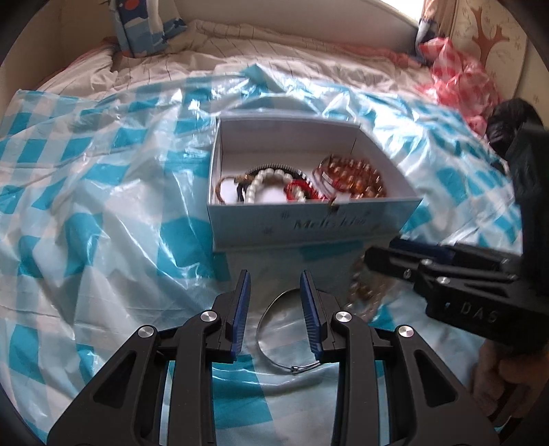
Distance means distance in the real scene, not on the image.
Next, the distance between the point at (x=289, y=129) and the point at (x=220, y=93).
In the real scene, the point at (x=289, y=129) and the point at (x=220, y=93) are separated by 20.9 centimetres, point to point.
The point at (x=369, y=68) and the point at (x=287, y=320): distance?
The distance of the point at (x=369, y=68) from the point at (x=287, y=320) is about 88.1 centimetres.
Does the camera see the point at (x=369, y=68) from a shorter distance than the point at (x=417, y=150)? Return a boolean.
false
